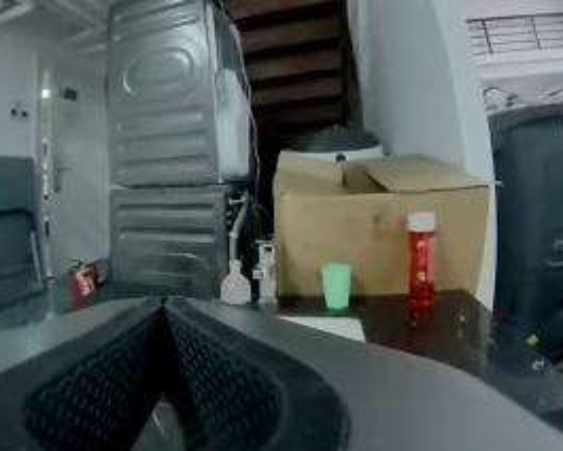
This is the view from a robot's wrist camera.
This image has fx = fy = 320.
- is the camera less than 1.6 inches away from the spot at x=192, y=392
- no
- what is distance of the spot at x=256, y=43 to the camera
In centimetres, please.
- 200.0 centimetres
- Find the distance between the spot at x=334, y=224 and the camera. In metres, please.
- 0.845 metres
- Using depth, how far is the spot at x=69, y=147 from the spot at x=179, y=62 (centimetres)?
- 188.4 centimetres
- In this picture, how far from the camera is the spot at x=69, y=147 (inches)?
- 89.7 inches
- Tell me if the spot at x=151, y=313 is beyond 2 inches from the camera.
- yes
